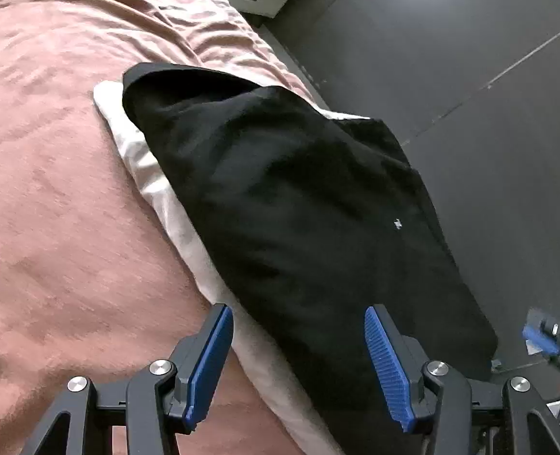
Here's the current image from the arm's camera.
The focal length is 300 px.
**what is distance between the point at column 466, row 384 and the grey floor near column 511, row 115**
1.099 metres

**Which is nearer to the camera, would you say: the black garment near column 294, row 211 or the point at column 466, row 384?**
the point at column 466, row 384

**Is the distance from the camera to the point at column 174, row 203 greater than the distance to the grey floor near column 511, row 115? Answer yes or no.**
no

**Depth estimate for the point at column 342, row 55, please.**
1.097 metres

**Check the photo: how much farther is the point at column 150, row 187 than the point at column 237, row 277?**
0.038 metres

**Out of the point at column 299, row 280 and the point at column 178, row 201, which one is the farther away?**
the point at column 178, row 201

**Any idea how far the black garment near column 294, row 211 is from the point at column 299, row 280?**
0.038 metres

